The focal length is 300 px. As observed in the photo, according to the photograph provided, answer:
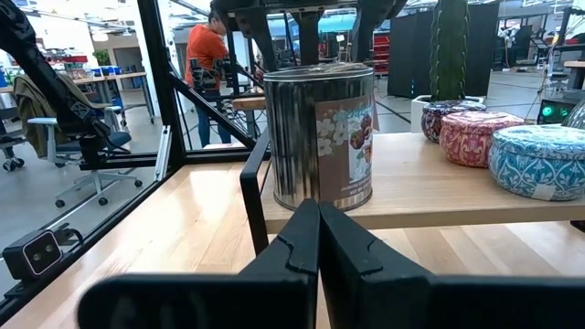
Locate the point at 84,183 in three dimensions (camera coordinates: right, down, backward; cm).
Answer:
(-195.6, 16.5, -277.0)

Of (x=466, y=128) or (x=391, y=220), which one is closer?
(x=391, y=220)

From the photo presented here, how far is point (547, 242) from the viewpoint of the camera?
15.08 inches

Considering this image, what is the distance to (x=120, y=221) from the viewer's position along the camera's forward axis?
1.707 ft

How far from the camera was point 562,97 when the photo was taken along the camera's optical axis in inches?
121.14

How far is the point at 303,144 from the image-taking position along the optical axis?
0.18m

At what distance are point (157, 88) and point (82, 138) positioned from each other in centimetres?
27.2

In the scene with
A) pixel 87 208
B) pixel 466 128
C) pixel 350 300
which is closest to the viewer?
pixel 350 300

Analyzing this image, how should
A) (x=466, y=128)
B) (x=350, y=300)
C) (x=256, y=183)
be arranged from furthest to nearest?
(x=466, y=128), (x=256, y=183), (x=350, y=300)

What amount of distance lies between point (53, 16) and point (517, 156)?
16.528 ft

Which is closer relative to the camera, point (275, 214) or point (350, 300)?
point (350, 300)

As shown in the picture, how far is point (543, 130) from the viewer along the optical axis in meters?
0.20

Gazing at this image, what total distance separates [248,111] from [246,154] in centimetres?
126.1

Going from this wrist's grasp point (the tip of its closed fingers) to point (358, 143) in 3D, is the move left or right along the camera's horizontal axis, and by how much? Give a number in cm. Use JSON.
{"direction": "right", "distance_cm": 3.1}

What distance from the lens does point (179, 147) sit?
74.8 cm

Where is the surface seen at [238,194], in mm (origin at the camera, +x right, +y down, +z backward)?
(-107, 56, -590)

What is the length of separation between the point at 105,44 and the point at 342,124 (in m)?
5.09

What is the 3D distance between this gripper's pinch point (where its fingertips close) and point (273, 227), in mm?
92

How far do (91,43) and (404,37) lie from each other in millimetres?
4442

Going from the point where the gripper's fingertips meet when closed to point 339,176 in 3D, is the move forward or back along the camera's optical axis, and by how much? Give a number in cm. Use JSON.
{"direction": "forward", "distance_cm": 7.8}

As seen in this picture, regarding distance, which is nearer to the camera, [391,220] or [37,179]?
[391,220]

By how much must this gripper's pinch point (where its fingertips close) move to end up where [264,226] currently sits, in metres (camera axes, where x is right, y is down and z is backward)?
(-0.029, 0.021, -0.084)

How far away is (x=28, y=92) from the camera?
2.33m

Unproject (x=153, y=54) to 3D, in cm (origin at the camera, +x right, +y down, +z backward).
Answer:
(-32.1, -25.7, -67.9)

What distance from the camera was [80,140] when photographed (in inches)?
30.75

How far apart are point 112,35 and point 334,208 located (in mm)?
5185

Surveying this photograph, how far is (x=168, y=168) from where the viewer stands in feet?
2.40
